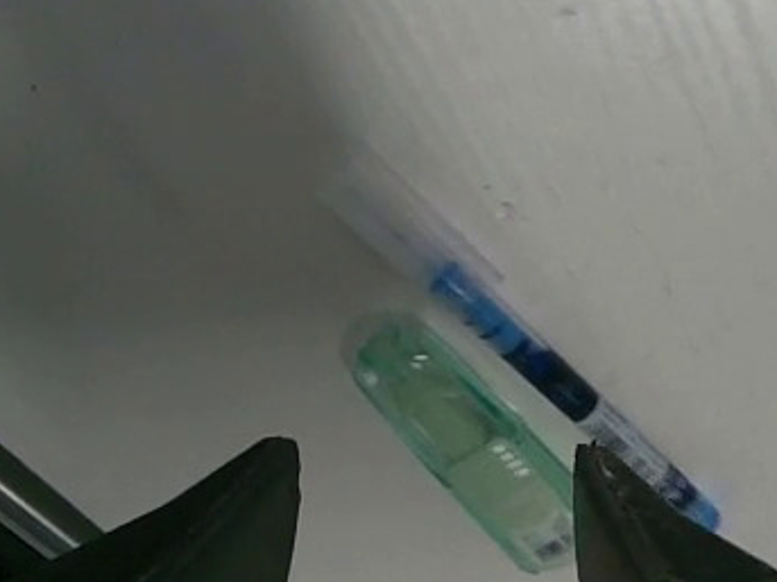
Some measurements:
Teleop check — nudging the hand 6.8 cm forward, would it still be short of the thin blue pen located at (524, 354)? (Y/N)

N.

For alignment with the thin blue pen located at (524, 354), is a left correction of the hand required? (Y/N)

N.

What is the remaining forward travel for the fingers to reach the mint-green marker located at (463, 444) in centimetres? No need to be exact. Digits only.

4

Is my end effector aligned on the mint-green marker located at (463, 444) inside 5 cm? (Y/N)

N.

